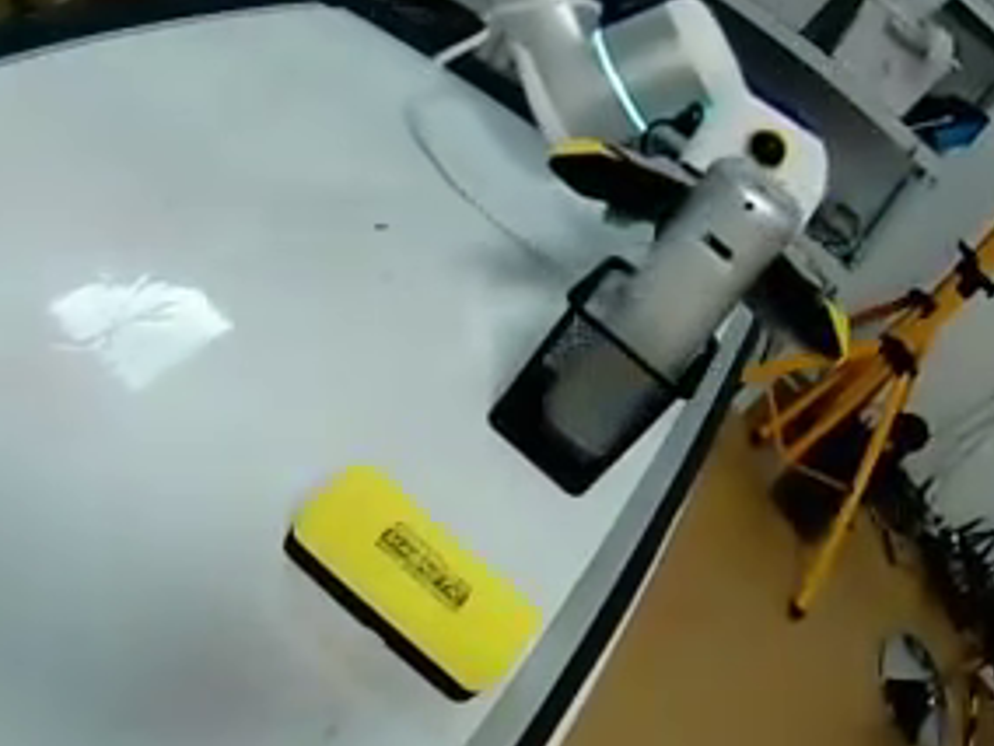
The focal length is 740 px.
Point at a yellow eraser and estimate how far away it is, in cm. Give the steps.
Position in the image: (393, 569)
Edges: (316, 498), (508, 667)
Span in pixels = √((508 - 316)² + (667 - 498)²) = 256 px
True span ≈ 10.8 cm
Depth = focal length × true span / span in pixels = 740 × 10.8 / 256 = 31.2 cm
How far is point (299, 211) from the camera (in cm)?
46.5
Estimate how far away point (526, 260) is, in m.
0.533
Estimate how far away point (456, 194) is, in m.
0.555
